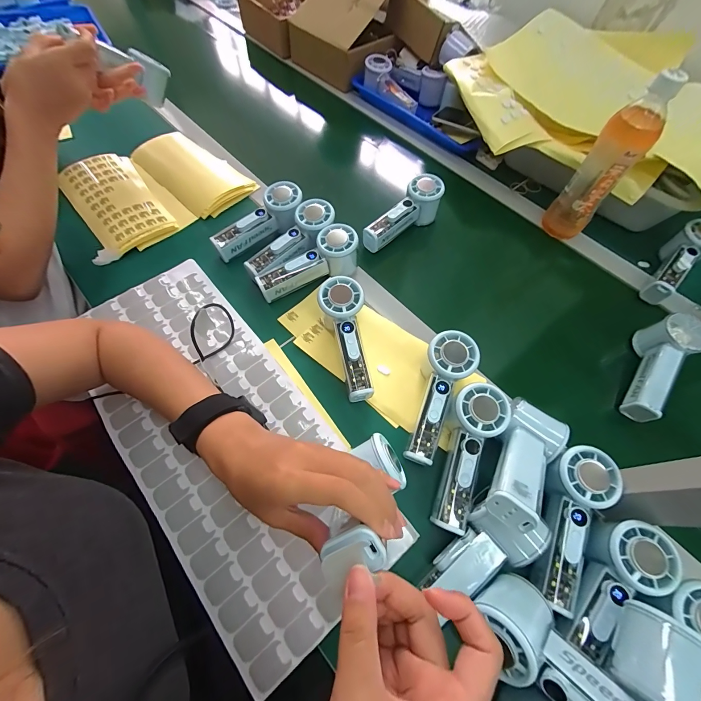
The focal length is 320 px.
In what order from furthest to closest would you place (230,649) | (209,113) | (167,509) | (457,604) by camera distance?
(209,113) → (167,509) → (230,649) → (457,604)

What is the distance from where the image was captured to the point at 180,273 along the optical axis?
0.470 meters

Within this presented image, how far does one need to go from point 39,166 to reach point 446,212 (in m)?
0.849

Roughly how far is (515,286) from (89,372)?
3.497 ft

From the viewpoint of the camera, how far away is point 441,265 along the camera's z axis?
1.057 metres

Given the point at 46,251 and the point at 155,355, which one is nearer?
the point at 155,355

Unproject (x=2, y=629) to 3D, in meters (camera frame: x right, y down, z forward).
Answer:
(-0.184, 0.148, 0.171)

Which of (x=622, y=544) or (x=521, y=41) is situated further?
(x=521, y=41)

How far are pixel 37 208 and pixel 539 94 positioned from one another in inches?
33.07

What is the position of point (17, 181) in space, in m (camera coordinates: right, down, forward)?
(-0.420, -0.213, 0.407)

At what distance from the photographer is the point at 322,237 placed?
0.455 metres

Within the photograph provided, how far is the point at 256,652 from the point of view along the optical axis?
0.958 ft

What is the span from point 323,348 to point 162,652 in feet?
1.031

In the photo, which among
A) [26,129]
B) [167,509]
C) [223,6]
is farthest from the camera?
[223,6]

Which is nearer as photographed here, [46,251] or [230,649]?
[230,649]

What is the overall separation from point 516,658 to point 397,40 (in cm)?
104.0

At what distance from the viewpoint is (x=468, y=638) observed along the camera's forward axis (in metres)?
0.175

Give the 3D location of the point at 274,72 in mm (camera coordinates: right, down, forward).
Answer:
(-192, -697, 811)

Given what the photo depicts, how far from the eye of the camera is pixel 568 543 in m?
0.311

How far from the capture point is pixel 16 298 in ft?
1.381

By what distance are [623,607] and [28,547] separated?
1.484 ft

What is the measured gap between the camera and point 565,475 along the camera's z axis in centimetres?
32.7

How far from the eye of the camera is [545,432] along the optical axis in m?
0.348
